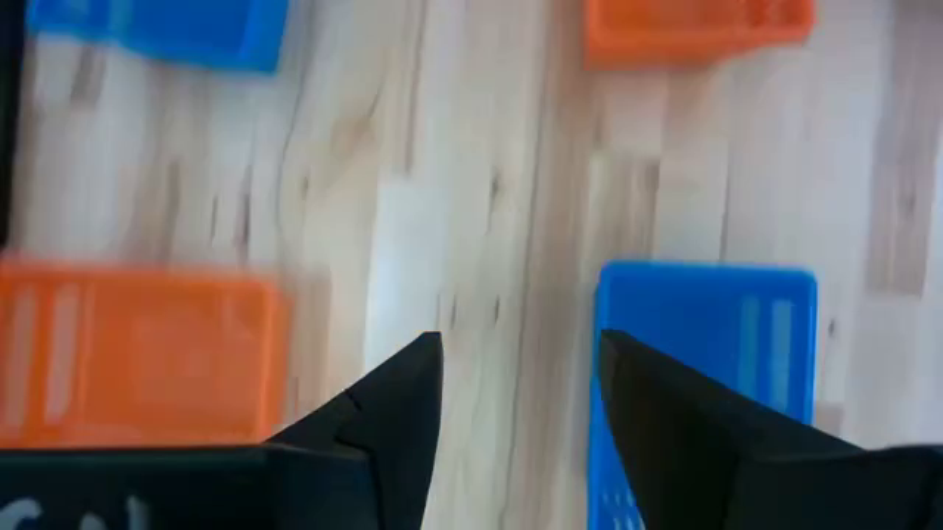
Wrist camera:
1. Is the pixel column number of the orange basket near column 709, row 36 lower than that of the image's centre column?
no
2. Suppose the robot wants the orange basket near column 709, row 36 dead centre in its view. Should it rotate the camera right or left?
right
